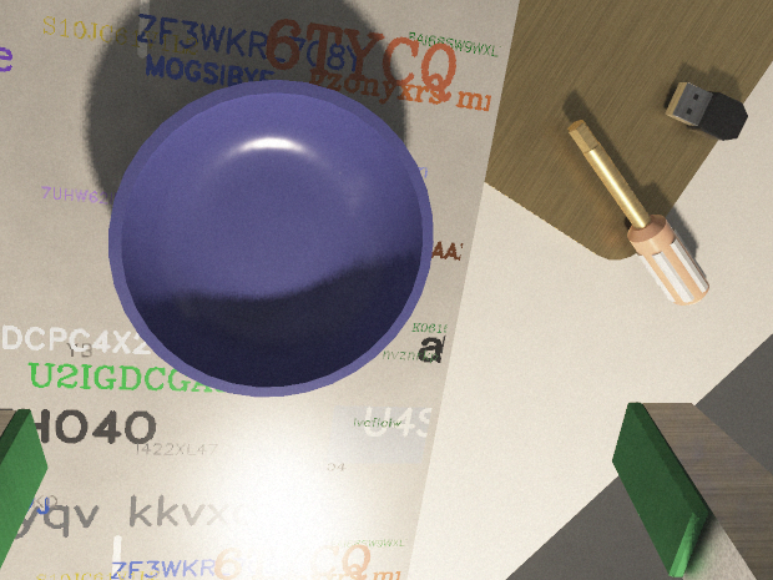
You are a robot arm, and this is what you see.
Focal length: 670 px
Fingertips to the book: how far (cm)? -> The distance from the fingertips to the book is 11.4 cm.
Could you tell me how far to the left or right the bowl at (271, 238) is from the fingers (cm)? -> With respect to the gripper tips, the lateral displacement of the bowl is 1.6 cm to the left.
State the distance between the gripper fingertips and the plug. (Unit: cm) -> From the fingertips, the distance to the plug comes to 20.8 cm.
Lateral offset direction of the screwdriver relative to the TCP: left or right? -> Relative to the end effector, the screwdriver falls on the right.
